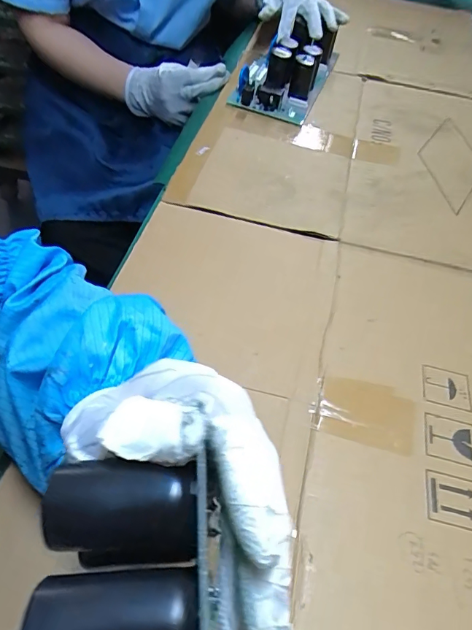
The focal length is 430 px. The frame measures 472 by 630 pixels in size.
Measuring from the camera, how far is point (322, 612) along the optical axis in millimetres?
261

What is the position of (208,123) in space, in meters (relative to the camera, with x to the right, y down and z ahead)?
(-0.038, -0.264, 0.600)

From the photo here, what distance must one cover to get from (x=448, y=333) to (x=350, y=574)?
0.753 ft

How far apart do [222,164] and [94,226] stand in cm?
26.4

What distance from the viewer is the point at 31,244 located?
1.131ft

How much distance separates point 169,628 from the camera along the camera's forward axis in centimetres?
12.6

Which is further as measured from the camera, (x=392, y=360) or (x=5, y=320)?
(x=392, y=360)

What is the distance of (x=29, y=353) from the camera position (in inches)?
10.50

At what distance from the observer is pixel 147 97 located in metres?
0.694

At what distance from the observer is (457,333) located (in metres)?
0.401

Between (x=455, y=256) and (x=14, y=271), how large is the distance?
426mm

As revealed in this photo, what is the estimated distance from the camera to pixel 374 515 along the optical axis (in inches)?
11.59

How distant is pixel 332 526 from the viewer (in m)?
0.289

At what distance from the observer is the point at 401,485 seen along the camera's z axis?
0.310 m

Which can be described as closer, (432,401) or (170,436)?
(170,436)

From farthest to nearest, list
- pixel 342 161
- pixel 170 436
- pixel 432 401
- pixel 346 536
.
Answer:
pixel 342 161 > pixel 432 401 > pixel 346 536 > pixel 170 436

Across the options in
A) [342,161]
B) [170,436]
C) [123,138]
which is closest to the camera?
[170,436]

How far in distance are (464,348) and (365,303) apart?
0.311 feet

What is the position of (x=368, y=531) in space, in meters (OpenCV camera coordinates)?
(0.088, 0.143, 0.289)

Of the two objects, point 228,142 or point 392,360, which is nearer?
point 392,360

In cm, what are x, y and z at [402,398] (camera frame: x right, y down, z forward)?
(13.6, 6.8, 35.4)

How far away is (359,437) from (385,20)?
91.6cm

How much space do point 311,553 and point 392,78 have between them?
0.743m
